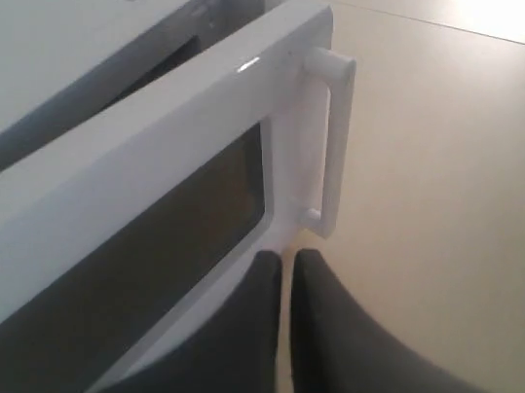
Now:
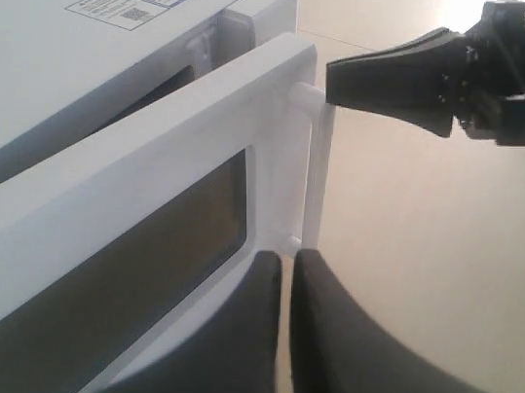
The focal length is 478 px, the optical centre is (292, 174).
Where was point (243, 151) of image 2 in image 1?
[258, 124]
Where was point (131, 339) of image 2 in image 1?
[153, 322]
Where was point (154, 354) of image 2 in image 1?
[177, 336]
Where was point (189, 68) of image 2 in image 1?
[196, 39]
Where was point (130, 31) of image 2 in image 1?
[130, 2]
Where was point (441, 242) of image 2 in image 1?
[464, 209]
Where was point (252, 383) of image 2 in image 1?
on the gripper
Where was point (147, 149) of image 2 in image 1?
[157, 127]
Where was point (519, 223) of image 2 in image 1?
out of view
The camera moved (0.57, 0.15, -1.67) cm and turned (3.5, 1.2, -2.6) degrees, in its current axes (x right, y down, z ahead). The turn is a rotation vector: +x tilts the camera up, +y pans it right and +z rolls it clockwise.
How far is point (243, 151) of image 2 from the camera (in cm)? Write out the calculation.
Same point in image 1: (258, 124)
Lens distortion: small
With the camera's turn undone = (258, 124) rotated by (-3.5, -1.2, 2.6) degrees = (250, 152)
Disparity in x = 250 - 243 = 7 px, too small to triangulate
Estimated depth ≈ 34.2 cm
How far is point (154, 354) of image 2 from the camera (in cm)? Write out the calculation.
Same point in image 1: (177, 336)
Lens distortion: small
With the camera's turn undone = (177, 336) rotated by (-3.5, -1.2, 2.6) degrees = (155, 364)
Disparity in y = 364 - 354 = 10 px
Pixels from centre = 364 - 174 = 190 px
Depth = (focal length × move down - pixels from centre × move ahead) / disparity = (478 × 0.15 - 190 × (-1.67)) / 10 = (71.7 - (-317.3)) / 10 = 389 / 10 = 38.9 cm
